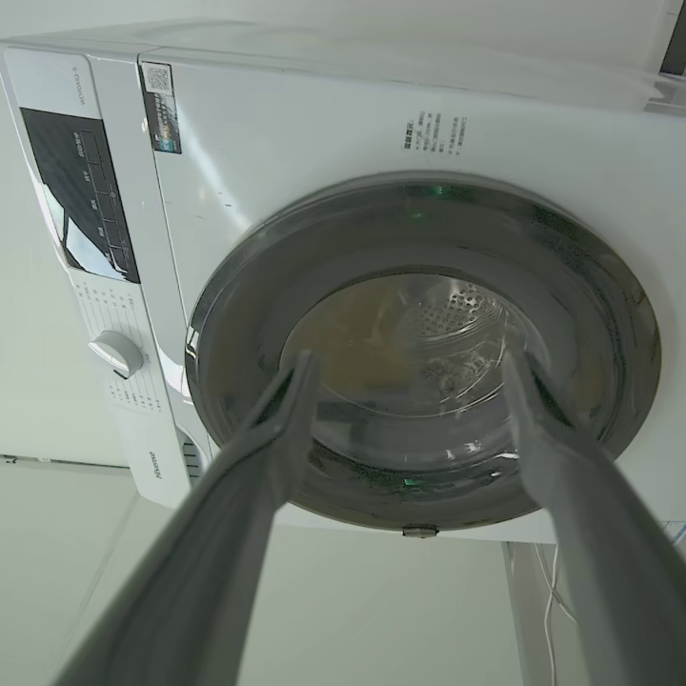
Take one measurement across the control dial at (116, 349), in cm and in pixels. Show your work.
Physical size ≈ 5.3 cm
Edges: (100, 334), (138, 370)
Size in pixels = √((138 - 100)² + (370 - 334)²) = 52 px
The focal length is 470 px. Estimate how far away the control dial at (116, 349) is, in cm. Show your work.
Distance = focal length · physical size / size in pixels = 470 · 5.3 / 52 = 47.9 cm
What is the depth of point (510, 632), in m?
1.277
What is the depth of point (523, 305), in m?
0.444
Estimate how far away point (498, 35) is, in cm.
82.7
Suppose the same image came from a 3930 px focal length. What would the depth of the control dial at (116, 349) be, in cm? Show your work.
Distance = focal length · physical size / size in pixels = 3930 · 5.3 / 52 = 400.6 cm
